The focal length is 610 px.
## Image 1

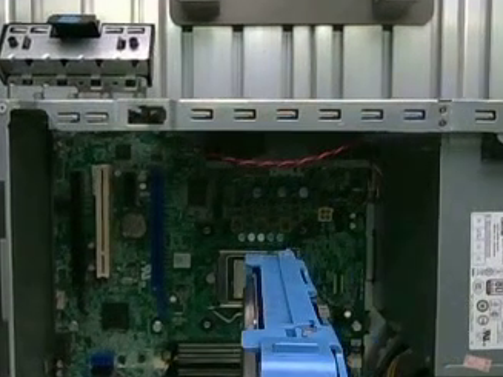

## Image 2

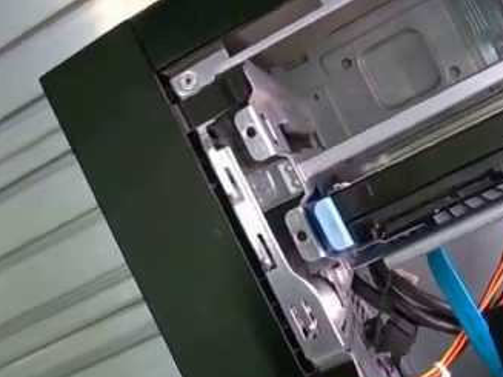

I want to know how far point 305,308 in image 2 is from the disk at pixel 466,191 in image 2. ~0.061 m
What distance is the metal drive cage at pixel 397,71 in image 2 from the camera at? Roughly 0.331 m from the viewpoint.
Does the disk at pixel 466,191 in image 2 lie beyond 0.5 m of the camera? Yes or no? no
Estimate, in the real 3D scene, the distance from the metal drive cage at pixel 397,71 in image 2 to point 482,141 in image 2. Around 0.156 m, point to point.
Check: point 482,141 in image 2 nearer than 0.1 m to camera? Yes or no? no
